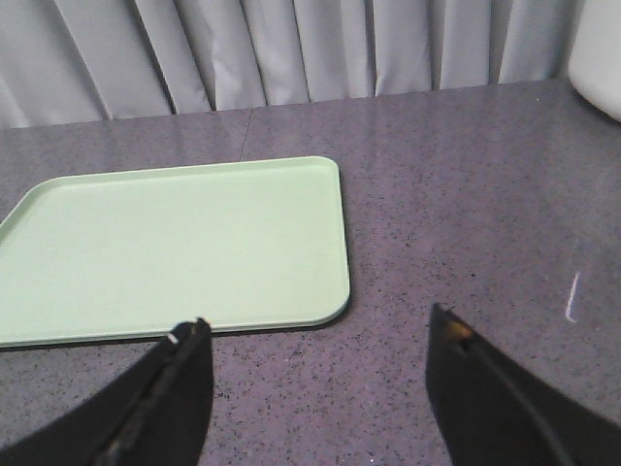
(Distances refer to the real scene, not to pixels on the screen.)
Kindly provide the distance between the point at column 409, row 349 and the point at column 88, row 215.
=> Roughly 386 mm
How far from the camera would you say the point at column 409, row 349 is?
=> Roughly 361 mm
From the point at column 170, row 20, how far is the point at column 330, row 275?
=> Roughly 474 mm
